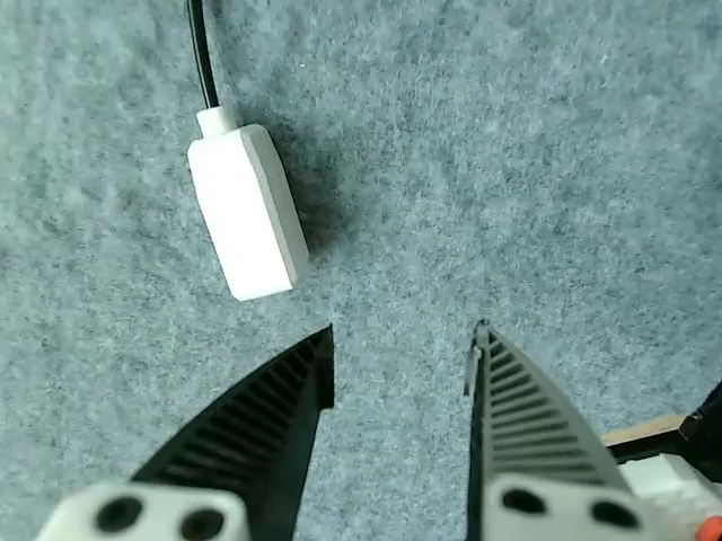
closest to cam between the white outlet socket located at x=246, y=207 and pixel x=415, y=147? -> the white outlet socket located at x=246, y=207
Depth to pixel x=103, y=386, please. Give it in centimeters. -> 20.9cm
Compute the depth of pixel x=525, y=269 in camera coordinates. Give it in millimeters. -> 184mm
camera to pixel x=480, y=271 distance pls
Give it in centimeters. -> 18.4cm
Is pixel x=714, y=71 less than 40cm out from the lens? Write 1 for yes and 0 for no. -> 1
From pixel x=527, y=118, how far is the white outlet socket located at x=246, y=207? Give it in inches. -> 3.6in
